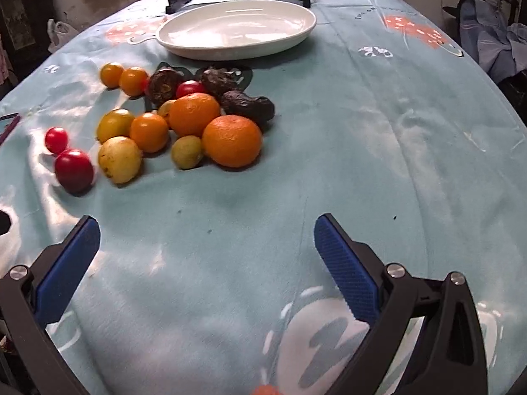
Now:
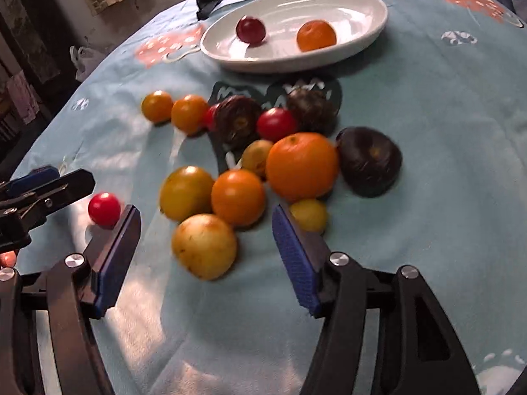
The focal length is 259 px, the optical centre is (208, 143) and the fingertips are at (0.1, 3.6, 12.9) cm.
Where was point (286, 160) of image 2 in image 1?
[181, 107]
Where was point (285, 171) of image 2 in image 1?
[179, 114]
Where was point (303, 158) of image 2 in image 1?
[193, 107]
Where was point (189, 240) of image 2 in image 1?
[108, 148]
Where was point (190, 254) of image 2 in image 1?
[107, 157]
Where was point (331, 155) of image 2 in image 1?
[215, 108]
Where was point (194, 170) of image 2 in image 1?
[124, 112]
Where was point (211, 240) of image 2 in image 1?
[123, 148]
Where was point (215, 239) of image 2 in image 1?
[126, 148]
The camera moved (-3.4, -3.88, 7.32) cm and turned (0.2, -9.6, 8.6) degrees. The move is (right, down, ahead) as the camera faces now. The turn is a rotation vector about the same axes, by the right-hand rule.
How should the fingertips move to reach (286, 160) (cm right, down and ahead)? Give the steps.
Match in image 1: (181, 107)
Lens distortion: small
With the camera's turn undone = (181, 107) rotated by (-0.2, 9.6, -8.6) degrees = (219, 109)
Parallax in x = 219 - 286 = -67 px
Pixels from centre = 219 - 208 = 11 px
Depth = (focal length * move right - pixels from centre * move ahead) / parallax = (259 * (-3.4) - 11 * 7.32) / (-67) = (-880.6 - 80.52) / (-67) = -961.12 / (-67) = 14.3 cm
Right of the camera ~ 4.5 cm
Down from the camera ~ 0.9 cm
From the fingertips = (right, down, depth) - fingertips = (4.5, 0.9, 14.3) - (0.1, 3.6, 12.9) = (4.4, -2.7, 1.4) cm
Is that point where the fingertips would close? no
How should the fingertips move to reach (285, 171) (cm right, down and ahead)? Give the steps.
Match in image 1: (179, 114)
Lens distortion: small
With the camera's turn undone = (179, 114) rotated by (-0.2, 9.6, -8.6) degrees = (218, 116)
Parallax in x = 218 - 285 = -67 px
Pixels from centre = 218 - 208 = 10 px
Depth = (focal length * move right - pixels from centre * move ahead) / parallax = (259 * (-3.4) - 10 * 7.32) / (-67) = (-880.6 - 73.2) / (-67) = -953.8 / (-67) = 14.2 cm
Right of the camera ~ 4.4 cm
Down from the camera ~ 1.6 cm
From the fingertips = (right, down, depth) - fingertips = (4.4, 1.6, 14.2) - (0.1, 3.6, 12.9) = (4.3, -2.0, 1.3) cm
Is that point where the fingertips would close? no
